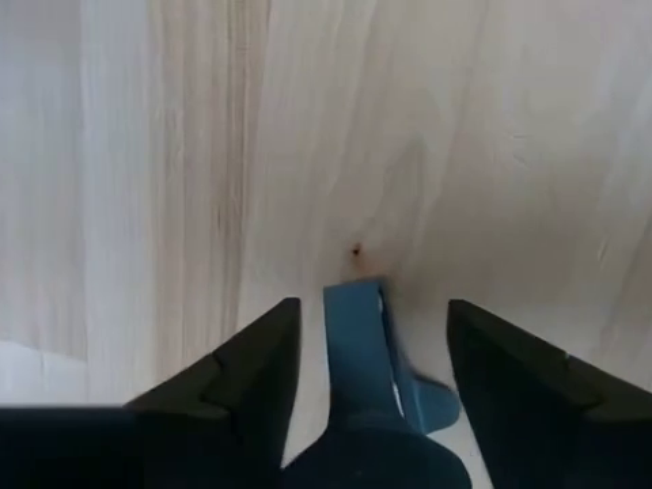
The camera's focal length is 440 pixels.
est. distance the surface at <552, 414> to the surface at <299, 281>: 2.7 inches
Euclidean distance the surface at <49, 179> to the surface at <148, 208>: 1.2 inches
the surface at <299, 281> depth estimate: 4.7 inches
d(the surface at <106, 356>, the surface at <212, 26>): 4.0 inches
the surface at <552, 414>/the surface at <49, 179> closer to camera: the surface at <552, 414>
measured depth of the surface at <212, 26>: 4.0 inches
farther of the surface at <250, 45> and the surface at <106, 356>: the surface at <106, 356>
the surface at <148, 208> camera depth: 4.7 inches
